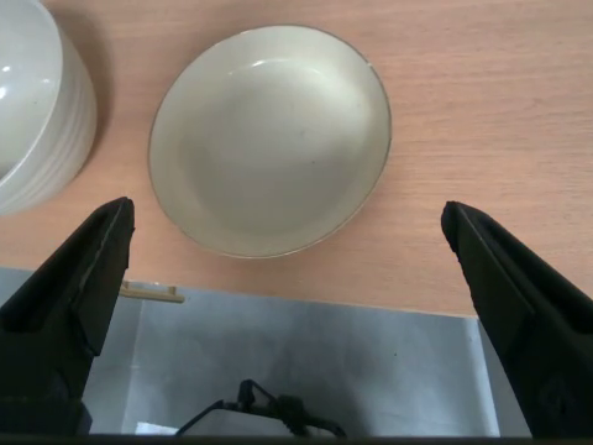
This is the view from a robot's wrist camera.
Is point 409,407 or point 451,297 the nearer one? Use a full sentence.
Of point 451,297 and point 409,407, the one nearer the lens is point 451,297.
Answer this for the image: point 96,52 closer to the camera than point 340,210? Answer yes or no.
No
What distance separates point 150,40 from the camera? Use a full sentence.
Relative to the camera, point 150,40 sits at a depth of 324 millimeters.
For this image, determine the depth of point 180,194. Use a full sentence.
Point 180,194 has a depth from the camera of 267 millimeters.
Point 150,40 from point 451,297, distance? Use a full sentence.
A string stretched from point 150,40 to point 451,297 would measure 297 millimeters.
